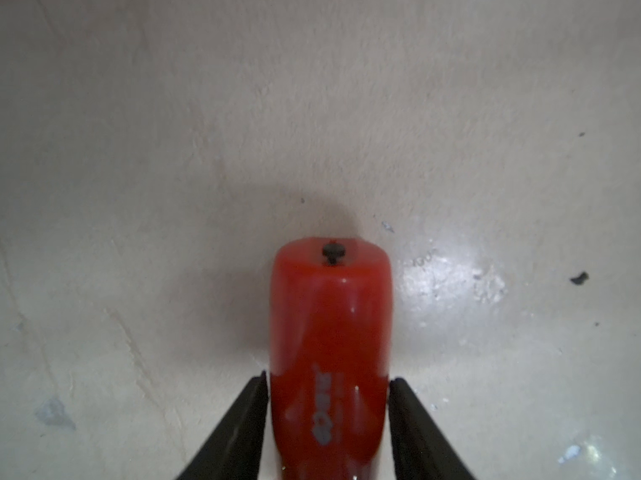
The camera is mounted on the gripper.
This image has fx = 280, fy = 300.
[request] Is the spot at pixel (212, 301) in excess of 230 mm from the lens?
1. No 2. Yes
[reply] 1
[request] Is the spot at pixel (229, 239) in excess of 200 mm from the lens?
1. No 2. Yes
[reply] 1
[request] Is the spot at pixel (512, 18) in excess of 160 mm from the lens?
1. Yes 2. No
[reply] 2
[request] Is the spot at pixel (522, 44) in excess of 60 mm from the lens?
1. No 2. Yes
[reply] 2
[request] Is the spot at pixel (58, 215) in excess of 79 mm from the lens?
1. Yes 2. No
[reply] 1
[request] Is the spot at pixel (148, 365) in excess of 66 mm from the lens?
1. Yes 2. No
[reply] 1
